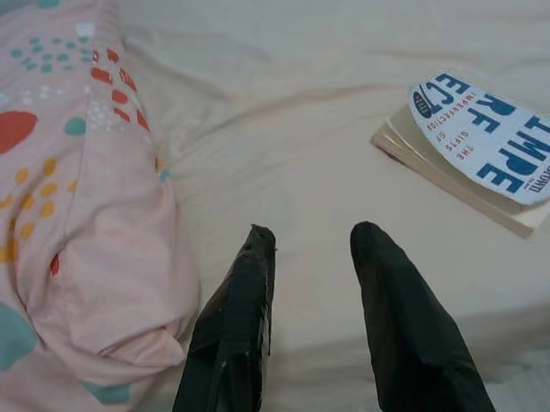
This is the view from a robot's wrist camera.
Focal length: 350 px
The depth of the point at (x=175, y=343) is 27.6 centimetres.
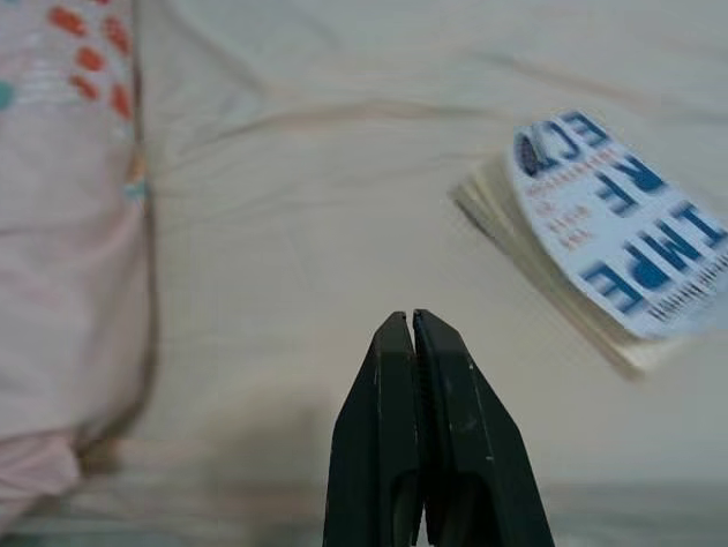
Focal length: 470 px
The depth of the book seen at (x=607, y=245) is 33.7 centimetres.
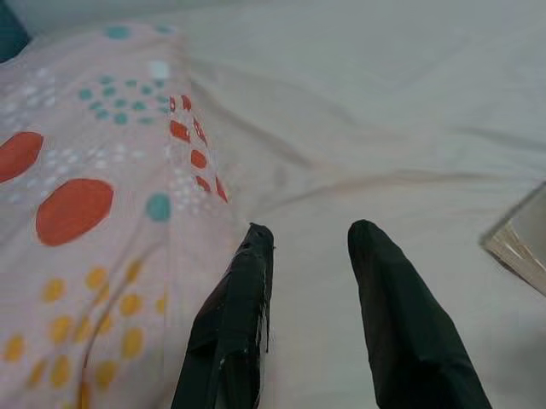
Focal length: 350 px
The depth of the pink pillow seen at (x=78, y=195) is 27.1 centimetres.
